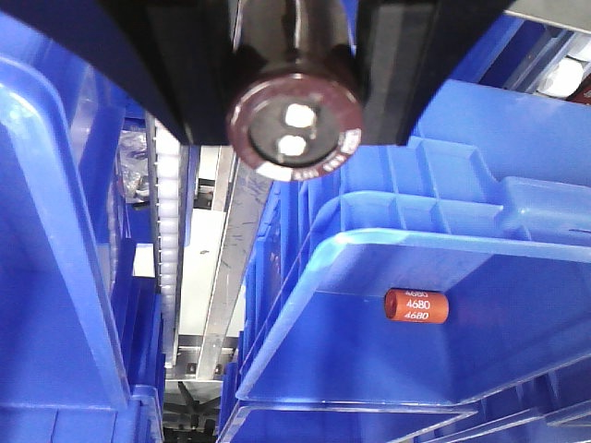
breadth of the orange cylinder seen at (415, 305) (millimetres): 46
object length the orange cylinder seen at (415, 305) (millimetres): 93
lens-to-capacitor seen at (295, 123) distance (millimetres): 94
